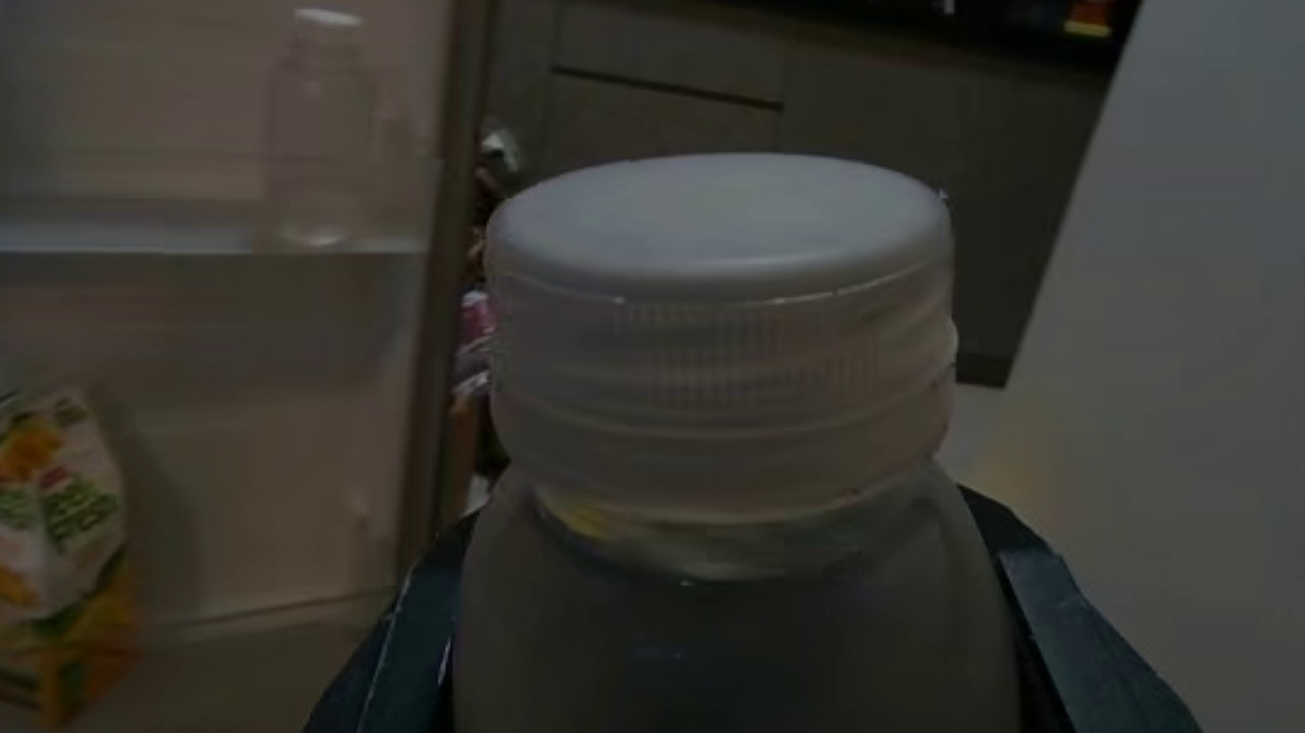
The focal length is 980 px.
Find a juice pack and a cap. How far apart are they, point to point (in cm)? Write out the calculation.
Juice pack: at (39, 514), depth ~ 45.6 cm
Cap: at (729, 339), depth ~ 6.0 cm
Gap across the image ~ 29.8 cm
Depth gap = 45.6 - 6.0 = 39.6 cm
Distance = sqrt(gap across the image**2 + depth gap**2) = sqrt(29.8**2 + 39.6**2) = 49.6 cm
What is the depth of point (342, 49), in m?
0.484
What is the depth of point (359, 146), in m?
0.500
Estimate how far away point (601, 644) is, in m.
0.066
